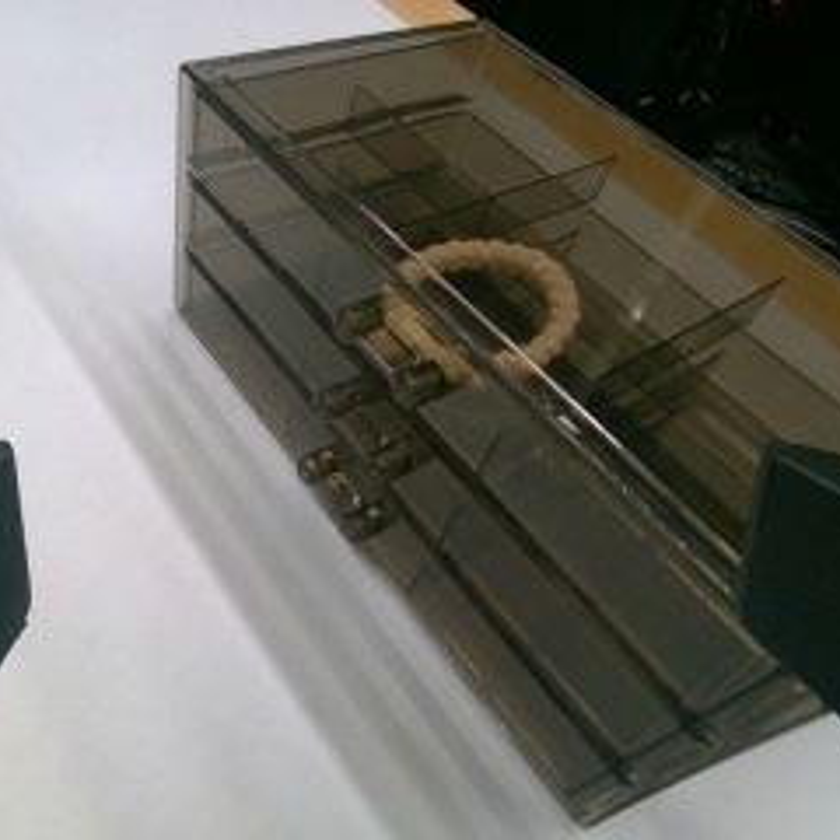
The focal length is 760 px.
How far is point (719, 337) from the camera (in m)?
0.250
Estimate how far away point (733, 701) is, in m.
0.153
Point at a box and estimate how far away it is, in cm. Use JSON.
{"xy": [537, 372], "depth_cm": 17.3}
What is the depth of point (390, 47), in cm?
27.1
